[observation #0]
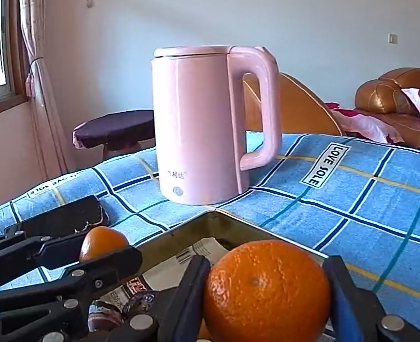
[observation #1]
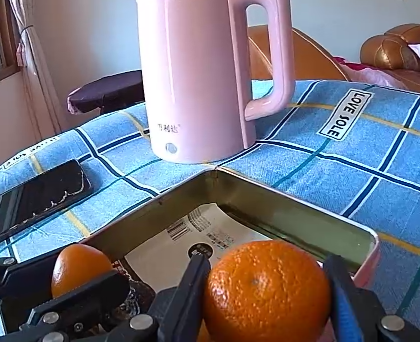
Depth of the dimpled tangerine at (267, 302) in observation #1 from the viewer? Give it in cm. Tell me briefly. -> Its depth is about 9 cm.
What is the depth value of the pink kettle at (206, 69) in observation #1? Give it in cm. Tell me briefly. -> About 32 cm from the camera.
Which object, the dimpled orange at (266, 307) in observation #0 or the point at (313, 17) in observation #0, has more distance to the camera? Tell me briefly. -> The point at (313, 17) in observation #0 is more distant.
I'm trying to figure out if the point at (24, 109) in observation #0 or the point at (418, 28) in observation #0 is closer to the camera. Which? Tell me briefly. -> It's the point at (24, 109) in observation #0.
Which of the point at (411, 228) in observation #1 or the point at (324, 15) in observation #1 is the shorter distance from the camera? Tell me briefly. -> I'd say the point at (411, 228) in observation #1.
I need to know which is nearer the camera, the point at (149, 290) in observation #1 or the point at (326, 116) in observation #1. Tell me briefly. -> The point at (149, 290) in observation #1, it seems.
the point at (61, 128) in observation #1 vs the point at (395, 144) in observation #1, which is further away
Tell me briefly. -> The point at (61, 128) in observation #1 is more distant.
